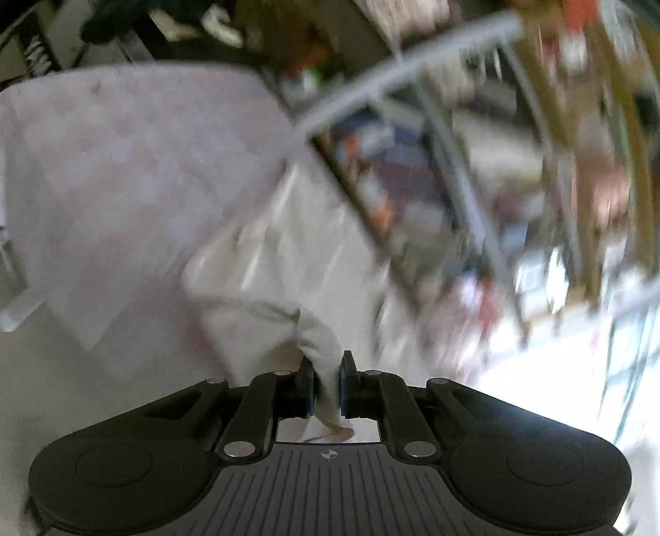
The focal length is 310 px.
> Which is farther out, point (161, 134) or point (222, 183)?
point (222, 183)
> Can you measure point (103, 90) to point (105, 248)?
roughly 18.5 cm
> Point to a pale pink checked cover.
(116, 186)
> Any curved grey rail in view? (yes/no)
yes
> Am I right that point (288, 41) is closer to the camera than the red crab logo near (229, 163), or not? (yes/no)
can't see any red crab logo
